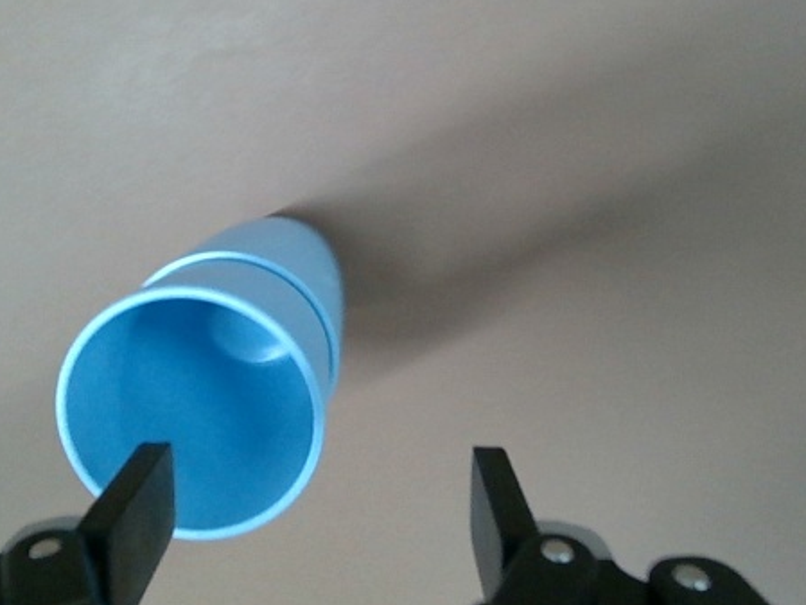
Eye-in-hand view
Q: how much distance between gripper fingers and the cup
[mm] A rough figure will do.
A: about 155 millimetres
